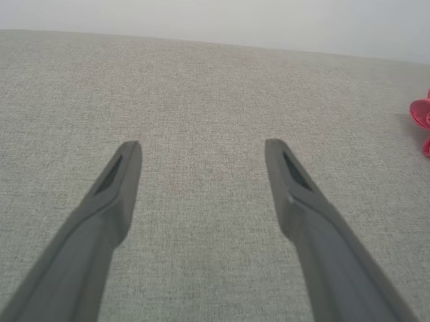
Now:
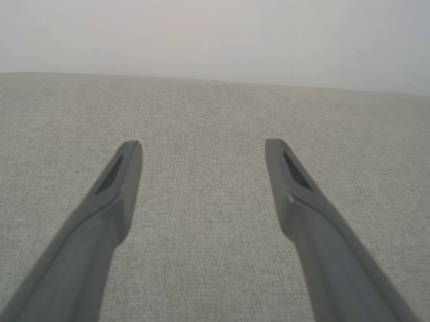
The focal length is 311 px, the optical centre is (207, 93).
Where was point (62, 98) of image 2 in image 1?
[47, 54]
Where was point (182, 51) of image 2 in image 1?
[175, 13]
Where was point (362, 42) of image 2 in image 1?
[363, 7]
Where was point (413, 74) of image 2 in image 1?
[412, 43]
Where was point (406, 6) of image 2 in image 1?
out of view
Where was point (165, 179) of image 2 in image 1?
[153, 136]
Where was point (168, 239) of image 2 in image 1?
[155, 196]
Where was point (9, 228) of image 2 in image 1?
out of view
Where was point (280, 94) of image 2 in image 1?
[277, 56]
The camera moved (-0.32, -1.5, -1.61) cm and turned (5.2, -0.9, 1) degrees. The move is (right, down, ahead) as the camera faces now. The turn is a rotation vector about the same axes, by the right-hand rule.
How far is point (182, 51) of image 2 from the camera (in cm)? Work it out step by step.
In image 1: (175, 13)
Lens distortion: small
Corrected for the turn = (175, 13) rotated by (-5.2, 0.9, -1) degrees = (179, 43)
Disparity in y = 43 - 51 = -8 px, too small to triangulate
Estimated depth ≈ 65.0 cm
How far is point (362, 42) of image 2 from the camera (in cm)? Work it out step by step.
In image 1: (363, 7)
Lens distortion: small
Corrected for the turn = (363, 7) rotated by (-5.2, 0.9, -1) degrees = (365, 33)
Disparity in y = 33 - 42 = -9 px, too small to triangulate
Estimated depth ≈ 67.9 cm
